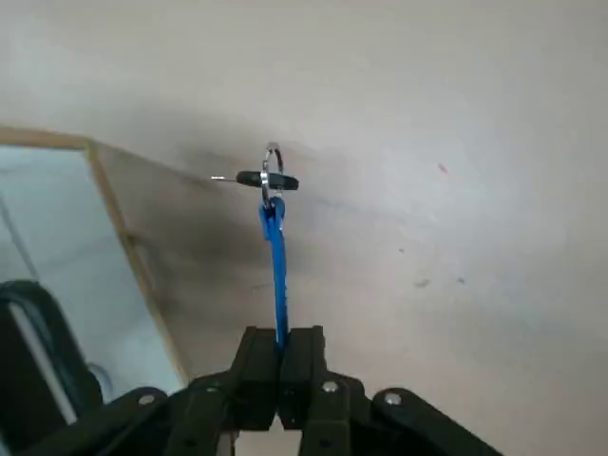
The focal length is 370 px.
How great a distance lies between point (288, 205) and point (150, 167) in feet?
0.405

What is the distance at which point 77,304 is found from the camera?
0.814 feet

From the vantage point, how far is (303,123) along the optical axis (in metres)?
0.308

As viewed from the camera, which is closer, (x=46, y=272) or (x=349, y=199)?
(x=46, y=272)

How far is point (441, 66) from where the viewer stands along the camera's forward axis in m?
0.298

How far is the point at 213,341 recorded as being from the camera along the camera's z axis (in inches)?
13.53

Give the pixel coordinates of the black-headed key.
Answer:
(287, 181)

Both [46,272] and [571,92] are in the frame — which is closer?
[46,272]

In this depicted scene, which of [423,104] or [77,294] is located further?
[423,104]

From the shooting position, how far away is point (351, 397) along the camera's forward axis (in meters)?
0.104

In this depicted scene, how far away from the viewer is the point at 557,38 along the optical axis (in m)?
0.293

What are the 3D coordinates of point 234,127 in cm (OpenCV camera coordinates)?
(-6.1, -8.8, 31.0)

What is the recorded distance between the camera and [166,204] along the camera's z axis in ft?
1.056

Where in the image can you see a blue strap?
(277, 271)

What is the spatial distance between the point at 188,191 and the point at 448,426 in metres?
0.282

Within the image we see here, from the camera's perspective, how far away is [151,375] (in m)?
0.302

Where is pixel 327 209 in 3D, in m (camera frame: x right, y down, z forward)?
(0.018, -0.020, 0.321)

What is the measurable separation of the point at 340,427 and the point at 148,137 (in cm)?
29.7

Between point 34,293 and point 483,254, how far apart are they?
0.325 metres

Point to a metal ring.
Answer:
(267,177)
